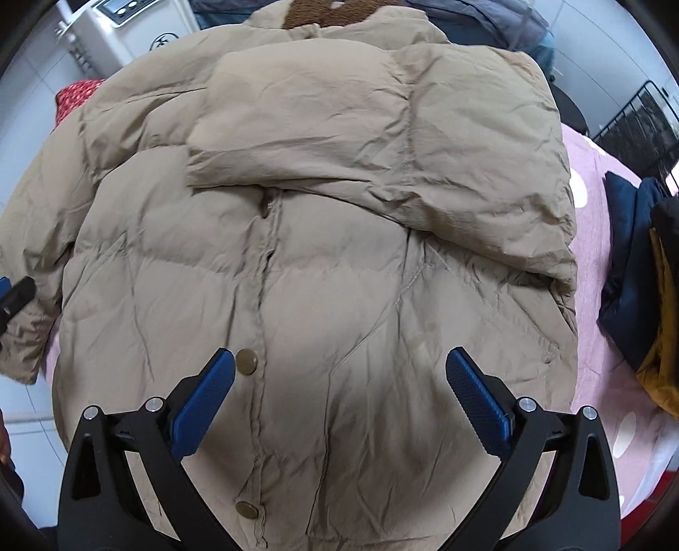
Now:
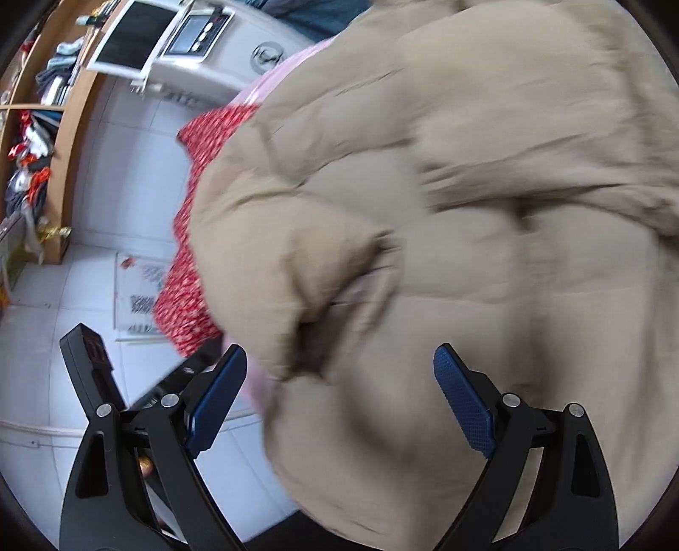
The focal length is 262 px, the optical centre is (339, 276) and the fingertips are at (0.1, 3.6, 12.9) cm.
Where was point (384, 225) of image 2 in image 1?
[154, 199]
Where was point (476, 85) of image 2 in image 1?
[257, 96]
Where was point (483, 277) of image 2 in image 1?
[213, 246]
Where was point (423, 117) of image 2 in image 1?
[205, 115]
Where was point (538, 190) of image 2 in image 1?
[274, 178]
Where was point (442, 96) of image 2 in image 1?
[223, 100]
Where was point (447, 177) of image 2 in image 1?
[201, 161]
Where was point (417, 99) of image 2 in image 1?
[206, 101]
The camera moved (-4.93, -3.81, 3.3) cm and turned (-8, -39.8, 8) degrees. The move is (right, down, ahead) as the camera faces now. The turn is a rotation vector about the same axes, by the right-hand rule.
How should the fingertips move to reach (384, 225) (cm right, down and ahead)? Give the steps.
Match in image 1: (154, 199)
Lens distortion: too large to triangulate
Estimated depth ≈ 17.0 cm
Right of the camera = (x - centre x) * depth / focal length = (384 - 339) * 17.0 / 262 = 2.9 cm
Down from the camera = (y - centre y) * depth / focal length = (225 - 276) * 17.0 / 262 = -3.3 cm
Offset = (right, down, depth) - fingertips = (2.9, -3.3, 17.0) - (0.1, 3.6, 12.9) = (2.8, -6.9, 4.1) cm
Between the fingers? no
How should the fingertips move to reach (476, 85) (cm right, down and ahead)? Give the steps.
Match in image 1: (257, 96)
Lens distortion: too large to triangulate
Estimated depth ≈ 12.1 cm
Right of the camera ≈ 9.1 cm
Down from the camera ≈ -12.7 cm
Offset = (right, down, depth) - fingertips = (9.1, -12.7, 12.1) - (0.1, 3.6, 12.9) = (9.0, -16.3, -0.8) cm
Between the fingers? no
